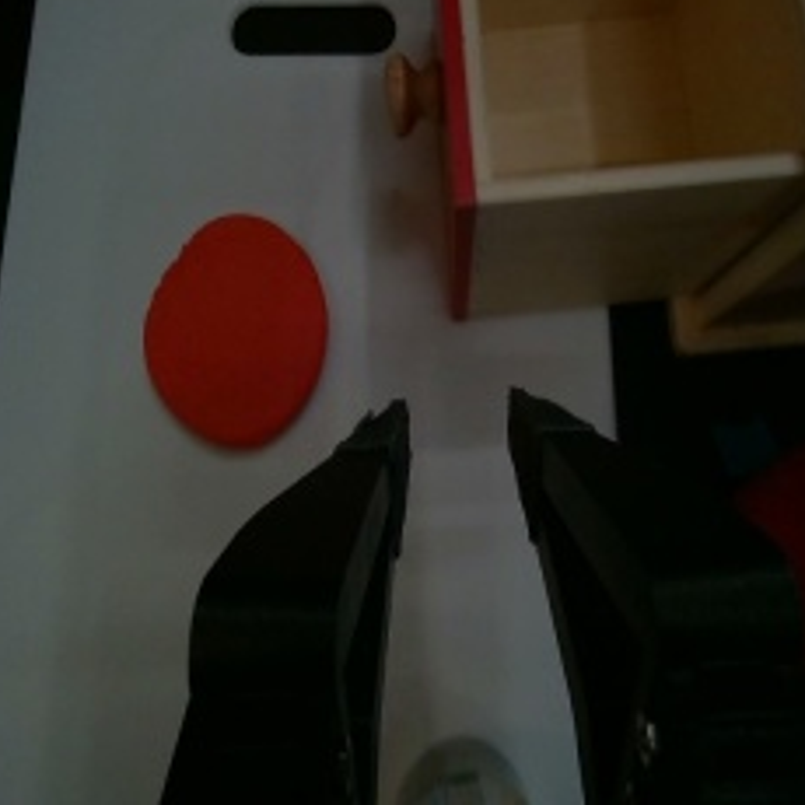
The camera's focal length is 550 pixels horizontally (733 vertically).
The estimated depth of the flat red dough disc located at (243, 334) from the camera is 0.21 meters.
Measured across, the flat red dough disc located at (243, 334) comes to 0.07 meters.
